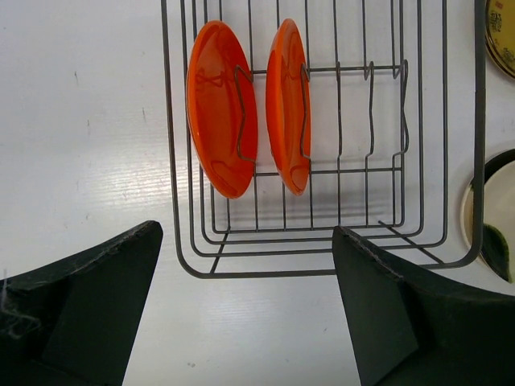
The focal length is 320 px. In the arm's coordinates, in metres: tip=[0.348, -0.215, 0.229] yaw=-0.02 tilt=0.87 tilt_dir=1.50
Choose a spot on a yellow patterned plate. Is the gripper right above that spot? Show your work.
Yellow patterned plate: at (497, 24)
Where the gripper would land: (243, 208)
Error right in the image ≈ 0.280 m
Error up in the image ≈ 0.205 m
Image right, in the arm's axes = (cos(yaw), sin(yaw)) = (cos(-0.02), sin(-0.02)) = (1.000, -0.020)
Image up, in the arm's axes = (-sin(yaw), cos(yaw)) = (0.020, 1.000)
Move = error right · image right + error up · image up = 0.280 · (1.000, -0.020) + 0.205 · (0.020, 1.000) = (0.284, 0.199) m
Target = tip + move = (0.348, -0.215) + (0.284, 0.199) = (0.632, -0.016) m
Length of the move = √(0.284² + 0.199²) = 0.347 m
Lined up (within 0.02 m)? 0.347 ≥ 0.02, so no
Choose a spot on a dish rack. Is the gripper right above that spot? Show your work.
Dish rack: at (368, 188)
Where the gripper would land: (243, 208)
Error right in the image ≈ 0.144 m
Error up in the image ≈ 0.023 m
Image right, in the arm's axes = (cos(yaw), sin(yaw)) = (cos(-0.02), sin(-0.02)) = (1.000, -0.020)
Image up, in the arm's axes = (-sin(yaw), cos(yaw)) = (0.020, 1.000)
Move = error right · image right + error up · image up = 0.144 · (1.000, -0.020) + 0.023 · (0.020, 1.000) = (0.144, 0.020) m
Target = tip + move = (0.348, -0.215) + (0.144, 0.020) = (0.492, -0.195) m
Length of the move = √(0.144² + 0.020²) = 0.145 m
Lined up (within 0.02 m)? 0.145 ≥ 0.02, so no
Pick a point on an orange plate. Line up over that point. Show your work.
Orange plate: at (215, 108)
Where the gripper would land: (243, 208)
Error right in the image ≈ -0.023 m
Error up in the image ≈ 0.082 m
Image right, in the arm's axes = (cos(yaw), sin(yaw)) = (cos(-0.02), sin(-0.02)) = (1.000, -0.020)
Image up, in the arm's axes = (-sin(yaw), cos(yaw)) = (0.020, 1.000)
Move = error right · image right + error up · image up = -0.023 · (1.000, -0.020) + 0.082 · (0.020, 1.000) = (-0.021, 0.082) m
Target = tip + move = (0.348, -0.215) + (-0.021, 0.082) = (0.327, -0.133) m
Length of the move = √((-0.021)² + 0.082²) = 0.085 m
Lined up before the move (within 0.02 m)? 0.085 ≥ 0.02, so no
